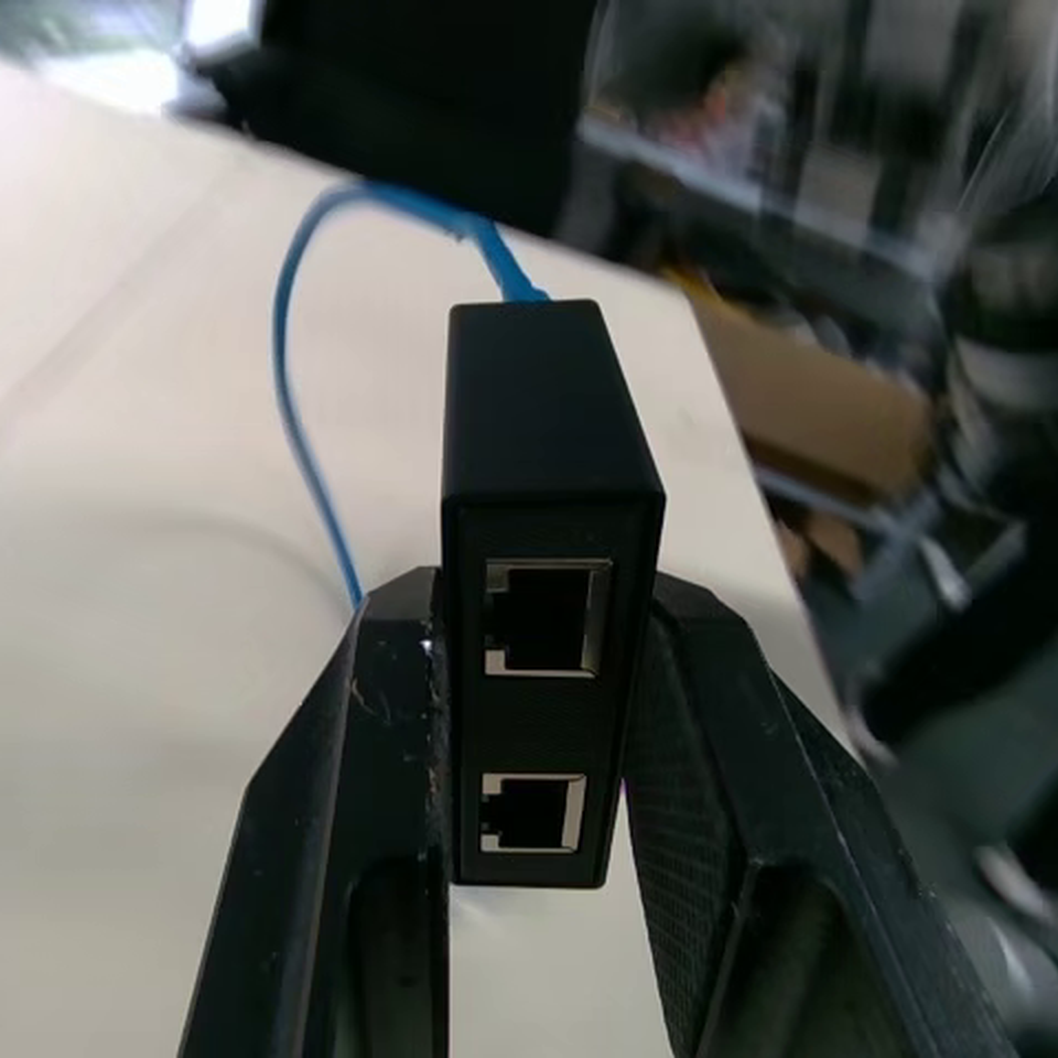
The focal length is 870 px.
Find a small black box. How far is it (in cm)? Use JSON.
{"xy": [554, 494], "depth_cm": 7.6}
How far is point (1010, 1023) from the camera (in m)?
0.384
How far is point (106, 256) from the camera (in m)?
0.460
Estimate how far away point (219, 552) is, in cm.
31.7
